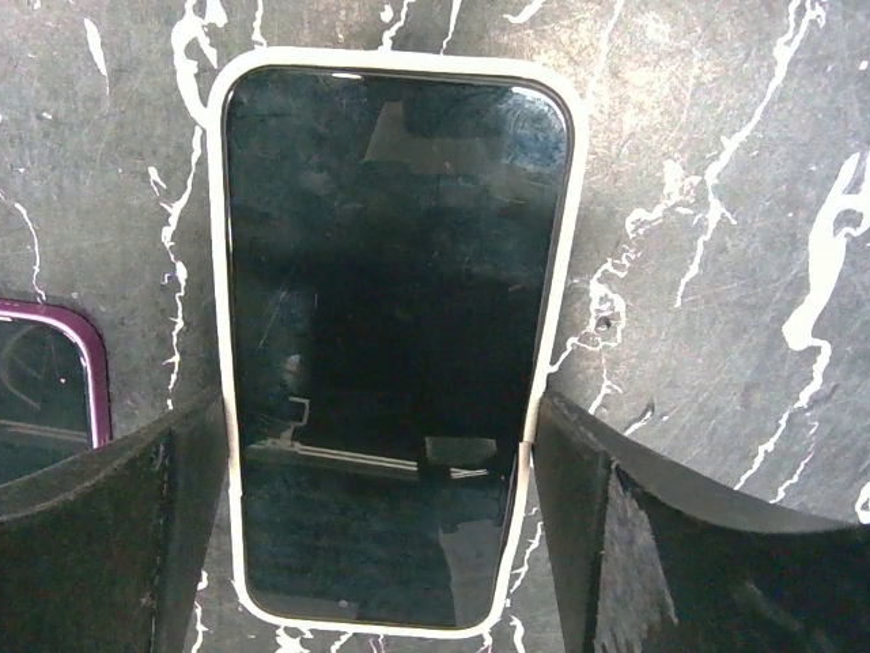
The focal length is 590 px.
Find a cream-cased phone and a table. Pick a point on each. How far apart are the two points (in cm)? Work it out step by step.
Cream-cased phone: pixel (400, 339), depth ≈ 13.4 cm
Table: pixel (759, 163), depth ≈ 12.7 cm
Difference across the image ≈ 8.7 cm
Depth difference = 13.4 - 12.7 = 0.7 cm
Total distance = √(difference across the image² + depth difference²) = √(8.7² + 0.7²) = 8.7 cm
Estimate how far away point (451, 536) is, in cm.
15.5
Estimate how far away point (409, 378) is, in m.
0.138
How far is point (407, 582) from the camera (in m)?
0.162
